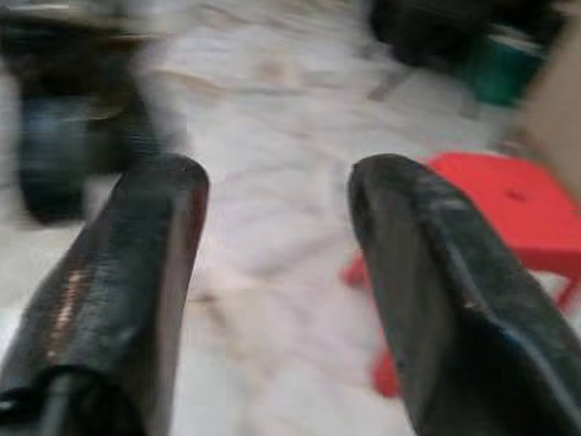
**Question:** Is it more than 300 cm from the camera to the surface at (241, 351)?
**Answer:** No.

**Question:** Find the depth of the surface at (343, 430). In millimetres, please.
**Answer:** About 968 mm.

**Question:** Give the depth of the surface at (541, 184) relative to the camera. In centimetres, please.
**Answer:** About 98.1 cm.

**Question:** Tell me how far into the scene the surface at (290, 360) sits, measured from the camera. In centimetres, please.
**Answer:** About 104.5 cm.

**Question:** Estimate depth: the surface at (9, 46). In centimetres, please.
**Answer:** About 16.1 cm.

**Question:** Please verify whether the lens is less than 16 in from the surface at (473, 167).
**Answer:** No.

